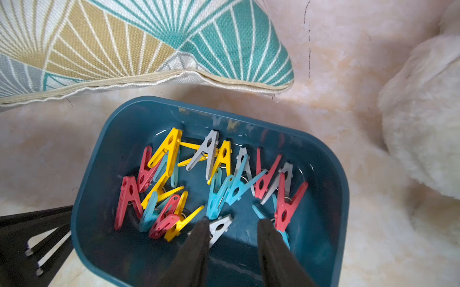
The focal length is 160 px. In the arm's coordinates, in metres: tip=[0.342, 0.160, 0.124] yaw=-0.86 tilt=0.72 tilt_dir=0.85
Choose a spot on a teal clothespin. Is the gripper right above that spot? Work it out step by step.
Teal clothespin: pixel (233, 196)
Spot straight below the gripper: (243, 208)
Error right in the picture ≈ -0.009 m
Error up in the picture ≈ 0.014 m
Picture right, in the arm's axes = (cos(yaw), sin(yaw)) = (cos(-0.86), sin(-0.86)) = (0.652, -0.758)
Picture up, in the arm's axes = (-sin(yaw), cos(yaw)) = (0.758, 0.652)
Move = error right × picture right + error up × picture up = -0.009 × (0.652, -0.758) + 0.014 × (0.758, 0.652) = (0.005, 0.016) m
Target = tip + move = (0.342, 0.160) + (0.005, 0.016) = (0.347, 0.176) m
Length of the move = √(0.005² + 0.016²) = 0.017 m
Lined up (within 0.02 m)? 0.017 < 0.02, so yes
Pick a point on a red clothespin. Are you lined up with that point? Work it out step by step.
Red clothespin: pixel (128, 193)
Spot straight below the gripper: (243, 208)
Error right in the picture ≈ -0.140 m
Error up in the picture ≈ 0.015 m
Picture right, in the arm's axes = (cos(yaw), sin(yaw)) = (cos(-0.86), sin(-0.86)) = (0.652, -0.758)
Picture up, in the arm's axes = (-sin(yaw), cos(yaw)) = (0.758, 0.652)
Move = error right × picture right + error up × picture up = -0.140 × (0.652, -0.758) + 0.015 × (0.758, 0.652) = (-0.080, 0.116) m
Target = tip + move = (0.342, 0.160) + (-0.080, 0.116) = (0.262, 0.276) m
Length of the move = √((-0.080)² + 0.116²) = 0.141 m
Lined up (within 0.02 m)? 0.141 ≥ 0.02, so no
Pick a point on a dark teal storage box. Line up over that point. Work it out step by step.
Dark teal storage box: pixel (128, 258)
Spot straight below the gripper: (243, 208)
Error right in the picture ≈ -0.115 m
Error up in the picture ≈ -0.043 m
Picture right, in the arm's axes = (cos(yaw), sin(yaw)) = (cos(-0.86), sin(-0.86)) = (0.652, -0.758)
Picture up, in the arm's axes = (-sin(yaw), cos(yaw)) = (0.758, 0.652)
Move = error right × picture right + error up × picture up = -0.115 × (0.652, -0.758) + (-0.043) × (0.758, 0.652) = (-0.108, 0.059) m
Target = tip + move = (0.342, 0.160) + (-0.108, 0.059) = (0.234, 0.219) m
Length of the move = √((-0.108)² + 0.059²) = 0.123 m
Lined up before moving (within 0.02 m)? 0.123 ≥ 0.02, so no
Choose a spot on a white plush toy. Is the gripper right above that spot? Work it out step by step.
White plush toy: pixel (419, 98)
Spot straight below the gripper: (243, 208)
Error right in the picture ≈ 0.142 m
Error up in the picture ≈ 0.088 m
Picture right, in the arm's axes = (cos(yaw), sin(yaw)) = (cos(-0.86), sin(-0.86)) = (0.652, -0.758)
Picture up, in the arm's axes = (-sin(yaw), cos(yaw)) = (0.758, 0.652)
Move = error right × picture right + error up × picture up = 0.142 × (0.652, -0.758) + 0.088 × (0.758, 0.652) = (0.159, -0.050) m
Target = tip + move = (0.342, 0.160) + (0.159, -0.050) = (0.501, 0.110) m
Length of the move = √(0.159² + (-0.050)²) = 0.167 m
Lined up (within 0.02 m)? 0.167 ≥ 0.02, so no
